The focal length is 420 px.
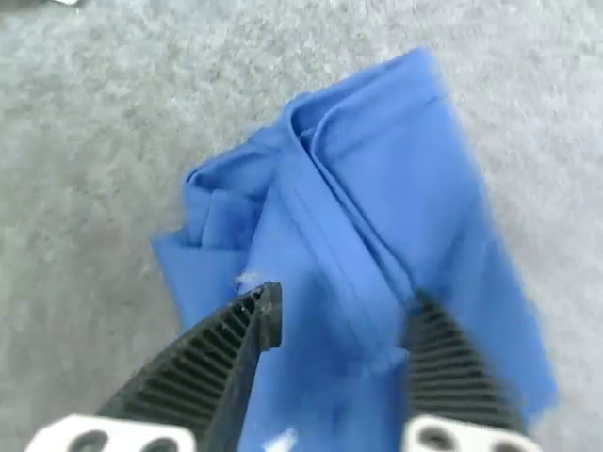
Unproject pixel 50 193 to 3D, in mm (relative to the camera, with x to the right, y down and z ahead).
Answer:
(-103, -13, 168)

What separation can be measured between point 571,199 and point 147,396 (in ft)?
0.687

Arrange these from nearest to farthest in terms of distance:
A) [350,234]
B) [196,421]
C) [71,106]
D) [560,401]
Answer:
[196,421] → [350,234] → [71,106] → [560,401]

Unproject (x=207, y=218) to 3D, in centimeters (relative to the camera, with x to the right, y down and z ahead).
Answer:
(-3.9, -0.3, 15.9)

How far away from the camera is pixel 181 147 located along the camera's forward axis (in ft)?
0.581

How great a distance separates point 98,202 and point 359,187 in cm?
10.4

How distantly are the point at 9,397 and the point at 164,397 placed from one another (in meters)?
0.125

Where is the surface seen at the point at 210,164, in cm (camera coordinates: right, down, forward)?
(-3.9, -2.4, 16.4)

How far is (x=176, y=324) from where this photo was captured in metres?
0.176

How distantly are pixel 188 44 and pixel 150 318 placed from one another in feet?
0.376

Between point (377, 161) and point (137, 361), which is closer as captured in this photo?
point (377, 161)

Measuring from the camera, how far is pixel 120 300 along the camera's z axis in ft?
0.565

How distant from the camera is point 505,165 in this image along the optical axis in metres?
0.204

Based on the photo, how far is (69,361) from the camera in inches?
6.65

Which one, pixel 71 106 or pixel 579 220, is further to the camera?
pixel 579 220

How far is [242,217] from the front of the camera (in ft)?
0.531

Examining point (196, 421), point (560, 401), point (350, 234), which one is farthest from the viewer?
point (560, 401)

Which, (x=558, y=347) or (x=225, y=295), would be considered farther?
(x=558, y=347)

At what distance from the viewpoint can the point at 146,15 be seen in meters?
0.175

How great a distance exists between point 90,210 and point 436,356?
142 millimetres

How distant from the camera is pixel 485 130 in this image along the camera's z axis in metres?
0.202

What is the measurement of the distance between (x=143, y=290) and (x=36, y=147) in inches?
2.75

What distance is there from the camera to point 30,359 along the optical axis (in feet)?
0.546
